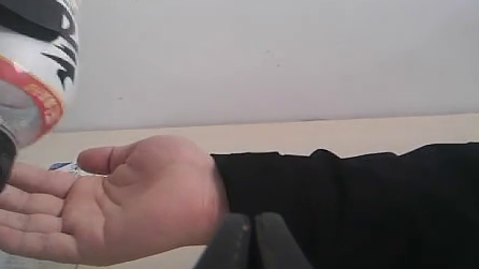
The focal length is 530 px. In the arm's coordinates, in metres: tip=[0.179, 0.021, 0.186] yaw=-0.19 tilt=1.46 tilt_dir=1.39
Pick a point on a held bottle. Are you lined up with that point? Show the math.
Held bottle: pixel (3, 51)
Going straight down, the gripper lands: below the picture
Offset right in the picture ~ -0.086 m
Offset up in the picture ~ 0.083 m
Picture right, in the arm's axes = (cos(yaw), sin(yaw)) = (cos(-0.19), sin(-0.19)) = (0.982, -0.189)
Picture up, in the arm's axes = (-sin(yaw), cos(yaw)) = (0.189, 0.982)
Move = offset right * picture right + offset up * picture up = -0.086 * (0.982, -0.189) + 0.083 * (0.189, 0.982) = (-0.069, 0.098) m
Goal = tip + move = (0.179, 0.021) + (-0.069, 0.098) = (0.110, 0.119) m
Length of the move = sqrt((-0.069)**2 + 0.098**2) = 0.120 m
Lined up (within 0.02 m)? 0.120 >= 0.02, so no
